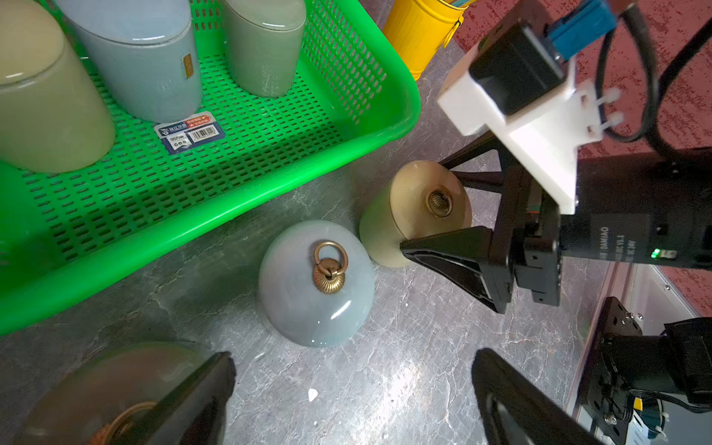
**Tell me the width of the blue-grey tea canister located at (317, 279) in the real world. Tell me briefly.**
roughly 7.7 centimeters

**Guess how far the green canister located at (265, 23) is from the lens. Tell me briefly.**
22.9 centimeters, roughly.

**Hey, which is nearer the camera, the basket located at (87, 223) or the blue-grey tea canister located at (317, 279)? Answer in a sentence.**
It looks like the blue-grey tea canister is nearer.

